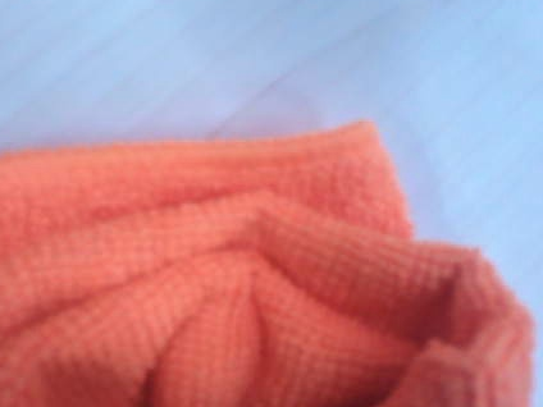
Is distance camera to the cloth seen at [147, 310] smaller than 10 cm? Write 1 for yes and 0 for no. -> 1
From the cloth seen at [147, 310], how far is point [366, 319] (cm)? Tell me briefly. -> Taking depth into account, the cloth seen at [147, 310] and point [366, 319] are 3.3 cm apart.
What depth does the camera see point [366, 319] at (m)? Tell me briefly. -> Point [366, 319] lies at roughly 0.089 m from the camera.
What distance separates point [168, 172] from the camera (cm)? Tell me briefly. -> Point [168, 172] sits 9.4 cm from the camera.
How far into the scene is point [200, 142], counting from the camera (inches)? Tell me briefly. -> In this image, the depth of point [200, 142] is roughly 4.0 in.
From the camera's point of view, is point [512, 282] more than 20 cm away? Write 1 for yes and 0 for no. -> 0
